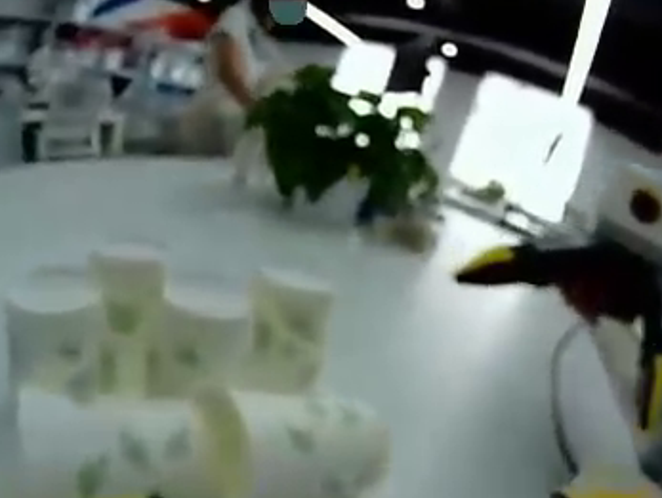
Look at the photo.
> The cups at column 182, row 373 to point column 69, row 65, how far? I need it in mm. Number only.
4029
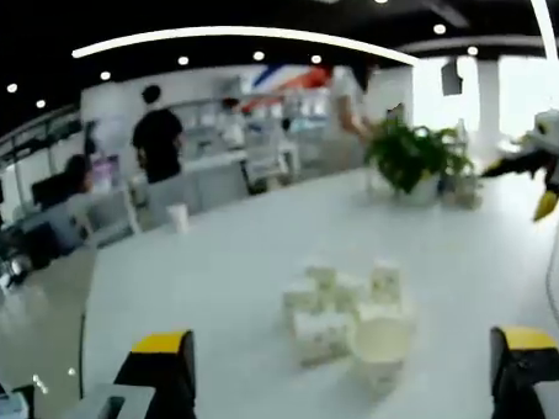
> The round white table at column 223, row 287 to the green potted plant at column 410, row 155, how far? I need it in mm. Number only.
650
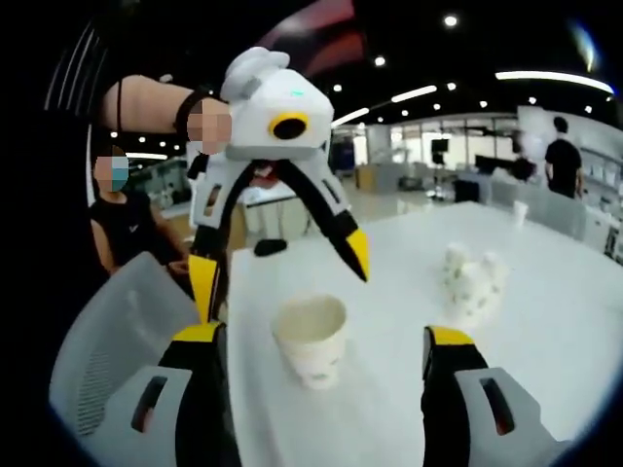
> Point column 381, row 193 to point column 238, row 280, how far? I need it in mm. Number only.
4684
